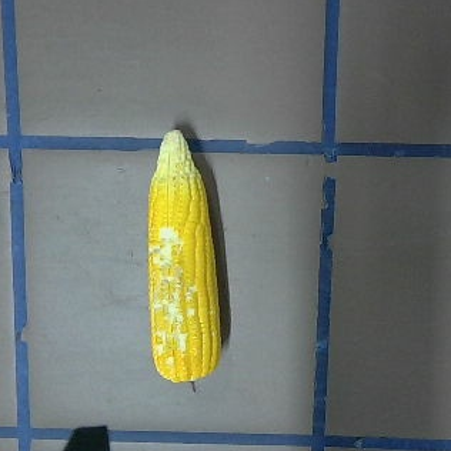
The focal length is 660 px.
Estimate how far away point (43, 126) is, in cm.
50.0
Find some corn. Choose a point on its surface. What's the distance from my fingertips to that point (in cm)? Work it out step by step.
Where the fingertips would meet: at (306, 439), depth: about 16.0 cm
Corn: at (180, 260), depth: about 47.1 cm
Forward = object depth - fingertip depth = 47.1 - 16.0 = 31.1 cm
Right of the fingertips: about -6.6 cm
Down from the fingertips: about -1.6 cm
Distance = sqrt(forward^2 + right^2 + down^2) = sqrt(31.1^2 + (-6.6)^2 + (-1.6)^2) = 31.8 cm
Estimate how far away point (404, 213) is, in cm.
50.7
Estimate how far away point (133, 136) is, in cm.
50.0
